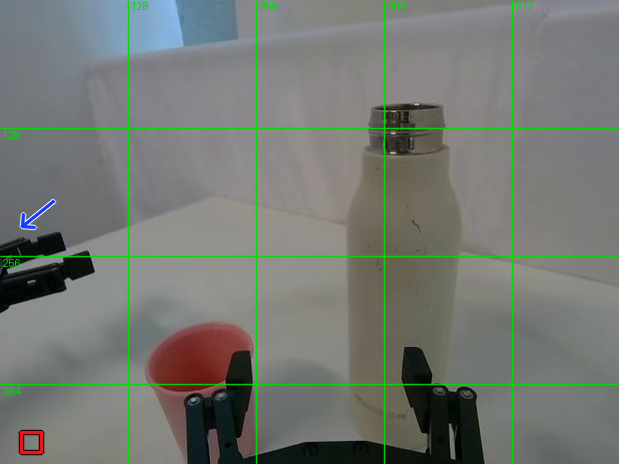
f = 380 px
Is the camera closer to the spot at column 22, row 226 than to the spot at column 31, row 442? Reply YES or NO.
NO
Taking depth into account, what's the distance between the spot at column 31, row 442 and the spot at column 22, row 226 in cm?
83.6 cm
